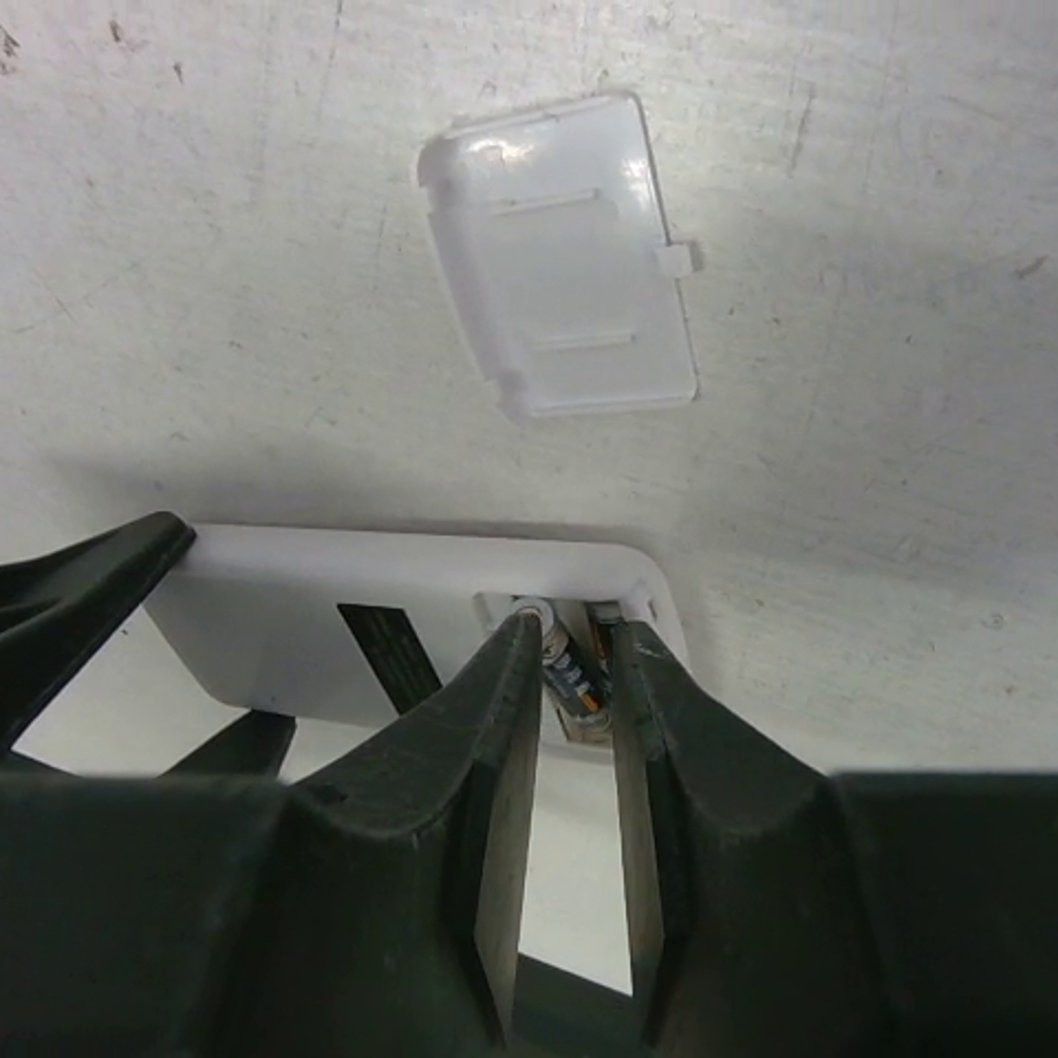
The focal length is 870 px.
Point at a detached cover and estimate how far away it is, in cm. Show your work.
Position in the image: (563, 270)
Opposite edges: (528, 110), (601, 410)
Size in pixels = √((601 - 528)² + (410 - 110)²) = 309 px
Physical size ≈ 4.9 cm
Depth = focal length × physical size / size in pixels = 870 × 4.9 / 309 = 13.8 cm
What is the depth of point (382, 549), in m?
0.174
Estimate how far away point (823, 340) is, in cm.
13.2
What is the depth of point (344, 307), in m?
0.157
